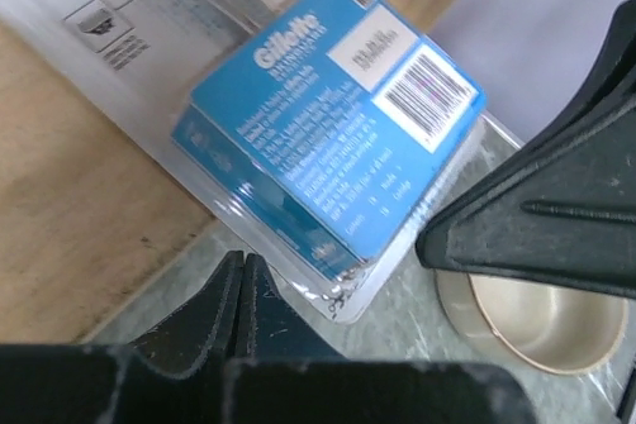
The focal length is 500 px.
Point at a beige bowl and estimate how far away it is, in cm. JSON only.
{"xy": [535, 317], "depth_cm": 41.5}
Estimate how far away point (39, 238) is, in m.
0.135
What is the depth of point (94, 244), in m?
0.138
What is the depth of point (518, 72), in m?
0.478
